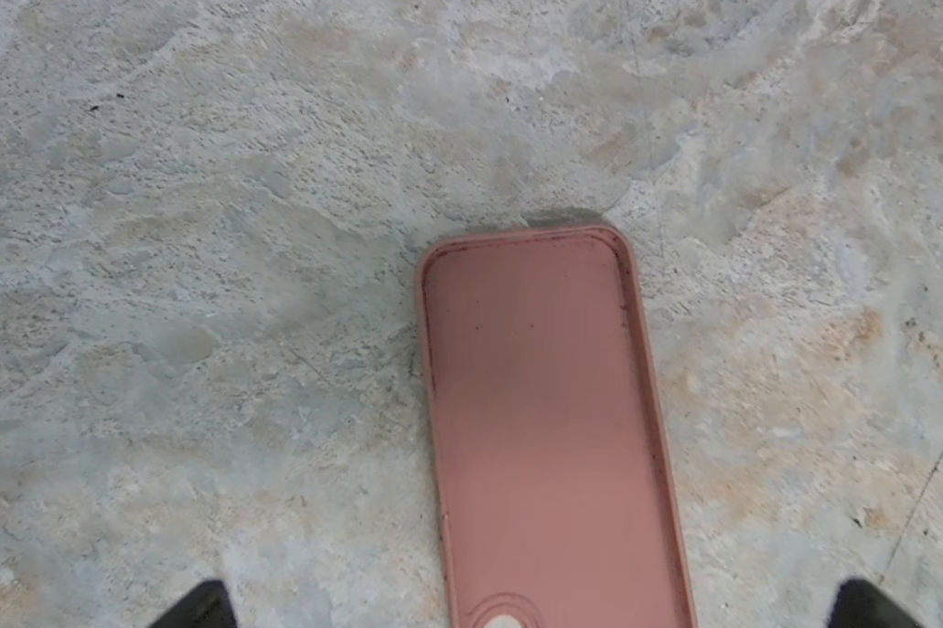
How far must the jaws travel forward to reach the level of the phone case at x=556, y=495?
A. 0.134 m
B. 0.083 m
B

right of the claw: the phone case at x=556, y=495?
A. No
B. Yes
B

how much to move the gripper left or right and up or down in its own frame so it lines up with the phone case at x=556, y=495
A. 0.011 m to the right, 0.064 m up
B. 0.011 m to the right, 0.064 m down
B

